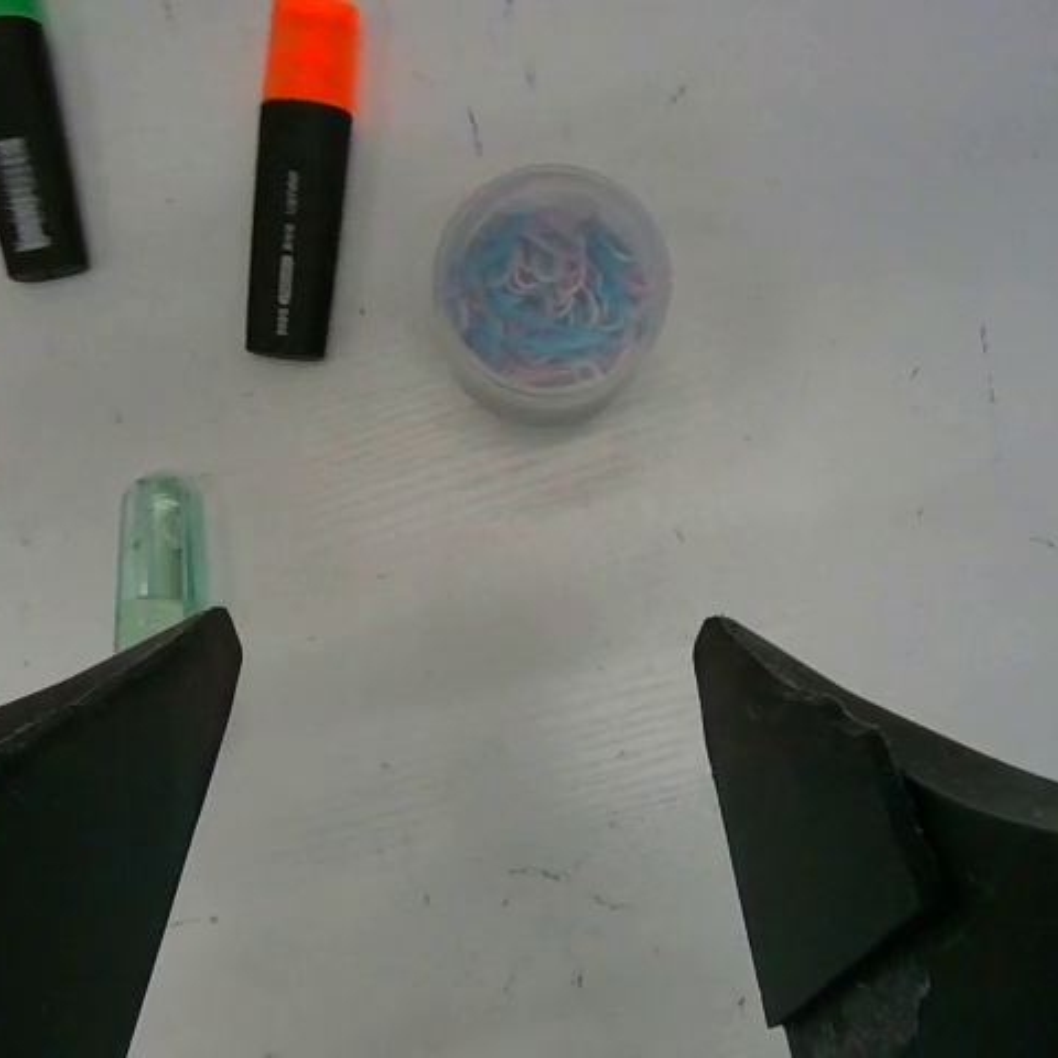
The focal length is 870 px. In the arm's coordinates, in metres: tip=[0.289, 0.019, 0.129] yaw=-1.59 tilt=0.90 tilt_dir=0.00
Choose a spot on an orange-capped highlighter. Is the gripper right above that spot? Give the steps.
Orange-capped highlighter: at (311, 60)
Spot straight below the gripper: (488, 601)
Offset right in the image ≈ -0.052 m
Offset up in the image ≈ 0.158 m
Image right, in the arm's axes = (cos(yaw), sin(yaw)) = (cos(-1.59), sin(-1.59)) = (-0.019, -1.000)
Image up, in the arm's axes = (-sin(yaw), cos(yaw)) = (1.000, -0.019)
Move = offset right * image right + offset up * image up = -0.052 * (-0.019, -1.000) + 0.158 * (1.000, -0.019) = (0.159, 0.049) m
Target = tip + move = (0.289, 0.019) + (0.159, 0.049) = (0.448, 0.068) m
Length of the move = sqrt(0.159^2 + 0.049^2) = 0.166 m
Lined up (within 0.02 m)? 0.166 >= 0.02, so no
